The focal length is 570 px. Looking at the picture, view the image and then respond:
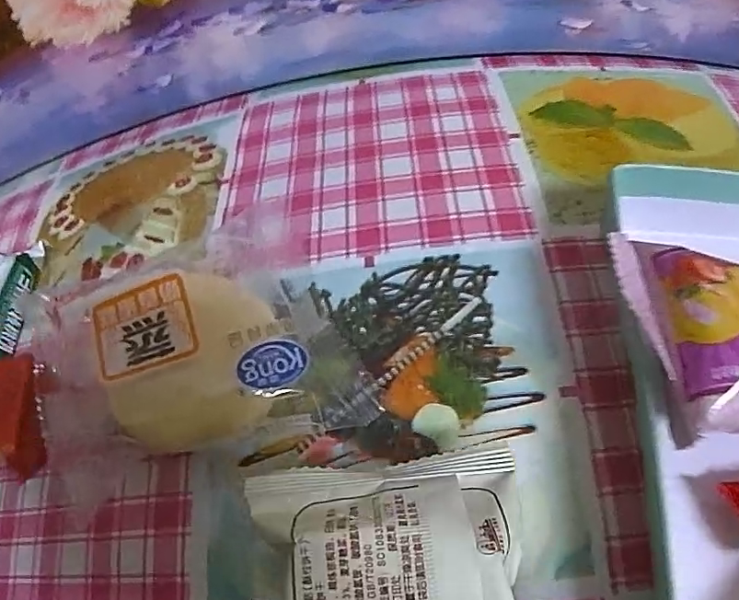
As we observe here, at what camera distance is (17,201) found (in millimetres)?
298

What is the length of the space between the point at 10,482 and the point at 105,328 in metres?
0.093

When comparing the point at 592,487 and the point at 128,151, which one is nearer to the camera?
the point at 592,487

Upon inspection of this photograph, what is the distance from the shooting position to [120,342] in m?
0.149

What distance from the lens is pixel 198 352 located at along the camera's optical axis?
14.7 centimetres

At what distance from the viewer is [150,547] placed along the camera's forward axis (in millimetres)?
156

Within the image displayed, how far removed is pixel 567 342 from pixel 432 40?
185mm

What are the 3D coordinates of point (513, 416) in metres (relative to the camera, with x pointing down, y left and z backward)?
(0.033, -0.042, -0.159)

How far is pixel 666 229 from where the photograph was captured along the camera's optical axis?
0.183 meters

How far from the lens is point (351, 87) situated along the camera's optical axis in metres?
0.278

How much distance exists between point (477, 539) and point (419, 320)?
0.091 metres

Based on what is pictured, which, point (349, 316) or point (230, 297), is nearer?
point (230, 297)

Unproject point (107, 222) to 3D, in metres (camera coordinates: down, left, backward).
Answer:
(-0.045, 0.126, -0.256)

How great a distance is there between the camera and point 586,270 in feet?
0.610

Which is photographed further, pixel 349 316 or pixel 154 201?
pixel 154 201

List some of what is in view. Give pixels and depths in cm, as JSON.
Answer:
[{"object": "round bun", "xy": [190, 377], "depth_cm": 14.6}, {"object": "pink-checked oilcloth", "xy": [386, 203], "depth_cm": 22.0}]

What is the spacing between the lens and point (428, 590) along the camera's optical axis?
97mm

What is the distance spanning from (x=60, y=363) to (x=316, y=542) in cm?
10.2
